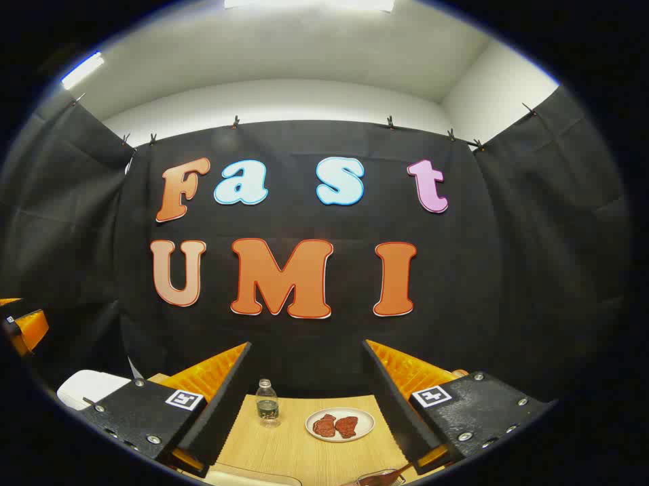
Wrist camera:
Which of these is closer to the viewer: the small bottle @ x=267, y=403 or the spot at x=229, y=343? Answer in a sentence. From the camera's viewpoint, the closer of the small bottle @ x=267, y=403 and the spot at x=229, y=343 is the small bottle @ x=267, y=403.
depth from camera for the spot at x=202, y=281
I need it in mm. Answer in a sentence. From the lens, the spot at x=202, y=281 is about 743 millimeters away.
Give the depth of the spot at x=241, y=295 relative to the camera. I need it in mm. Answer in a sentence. In this image, the depth of the spot at x=241, y=295 is roughly 740 millimeters.
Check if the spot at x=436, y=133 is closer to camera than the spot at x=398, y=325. no
